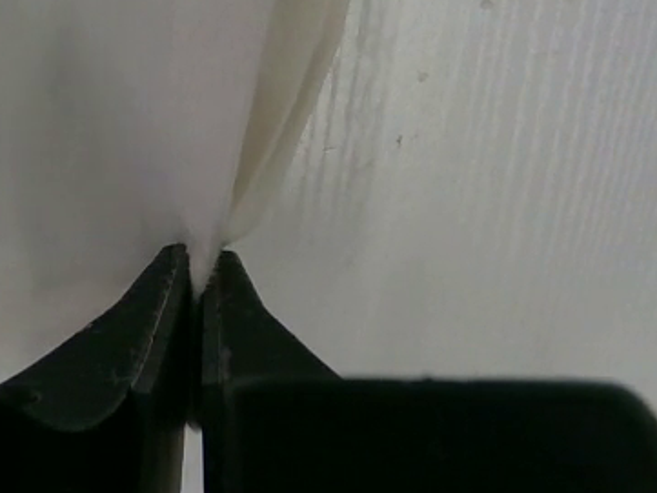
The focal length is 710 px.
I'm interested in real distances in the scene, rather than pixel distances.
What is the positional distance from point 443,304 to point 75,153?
10.0 cm

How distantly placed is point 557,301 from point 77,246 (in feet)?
0.413

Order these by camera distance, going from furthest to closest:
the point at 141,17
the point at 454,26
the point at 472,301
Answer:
the point at 472,301, the point at 454,26, the point at 141,17

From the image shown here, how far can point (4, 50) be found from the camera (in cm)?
13.1

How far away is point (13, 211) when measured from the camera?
0.146 m

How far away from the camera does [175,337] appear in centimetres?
10.8

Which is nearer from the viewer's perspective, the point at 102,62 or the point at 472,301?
the point at 102,62

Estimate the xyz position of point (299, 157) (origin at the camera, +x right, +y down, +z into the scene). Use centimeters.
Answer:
(-0.7, -2.0, 16.0)

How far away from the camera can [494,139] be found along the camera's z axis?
6.80 inches

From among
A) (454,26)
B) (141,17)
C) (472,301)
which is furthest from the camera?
(472,301)

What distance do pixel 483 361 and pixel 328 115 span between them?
0.085m

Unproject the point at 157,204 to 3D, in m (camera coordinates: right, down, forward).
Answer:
(-0.038, -0.009, 0.155)

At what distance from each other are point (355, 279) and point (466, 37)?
0.063m

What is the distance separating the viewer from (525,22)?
162 millimetres

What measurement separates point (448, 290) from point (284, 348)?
10.1 cm

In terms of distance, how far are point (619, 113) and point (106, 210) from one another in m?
0.124

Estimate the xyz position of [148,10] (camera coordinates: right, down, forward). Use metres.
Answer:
(-0.036, -0.047, 0.136)

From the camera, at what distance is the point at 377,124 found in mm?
163

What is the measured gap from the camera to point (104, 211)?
152 millimetres

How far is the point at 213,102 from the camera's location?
0.488 feet

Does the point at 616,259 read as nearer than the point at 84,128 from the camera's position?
No

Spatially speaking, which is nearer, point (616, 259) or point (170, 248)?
point (170, 248)

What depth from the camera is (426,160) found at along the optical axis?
0.559ft
